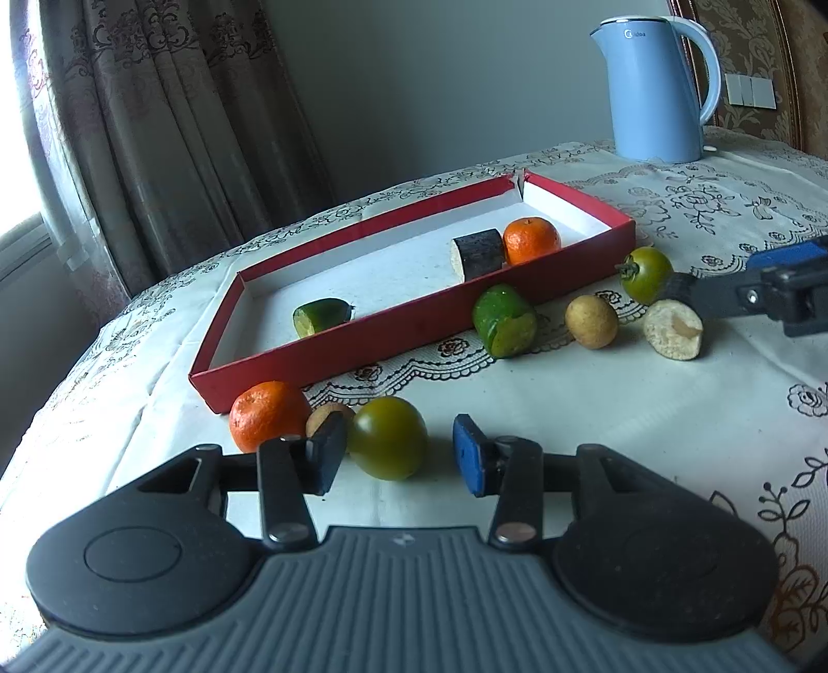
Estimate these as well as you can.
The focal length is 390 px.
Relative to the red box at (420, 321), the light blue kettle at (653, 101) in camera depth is farther.
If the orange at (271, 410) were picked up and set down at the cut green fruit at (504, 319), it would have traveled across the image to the right.
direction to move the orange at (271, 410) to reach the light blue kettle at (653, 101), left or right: right
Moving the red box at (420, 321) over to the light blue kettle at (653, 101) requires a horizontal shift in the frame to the right.
